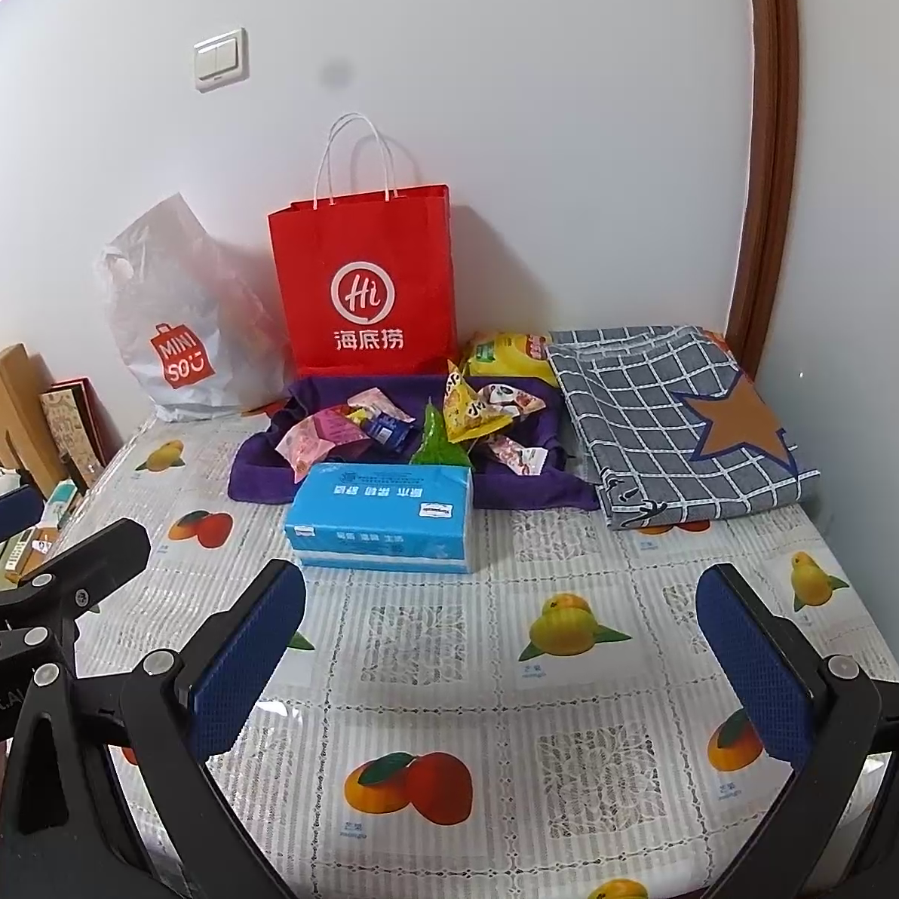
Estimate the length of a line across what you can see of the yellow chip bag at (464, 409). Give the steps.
Physical size ≈ 4.8 cm
Edges: (446, 430), (478, 395)
Size in pixels = √((478 − 446)² + (430 − 395)²) = 47 px
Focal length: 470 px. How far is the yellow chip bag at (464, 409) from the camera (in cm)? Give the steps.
Distance from the camera = focal length × physical size ÷ size in pixels = 470 × 4.8 ÷ 47 = 48.0 cm
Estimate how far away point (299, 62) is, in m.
0.453
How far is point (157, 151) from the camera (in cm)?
48.2
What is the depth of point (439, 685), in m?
0.289
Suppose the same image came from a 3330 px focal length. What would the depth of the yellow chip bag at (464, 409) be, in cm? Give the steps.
Distance from the camera = focal length × physical size ÷ size in pixels = 3330 × 4.8 ÷ 47 = 340.1 cm
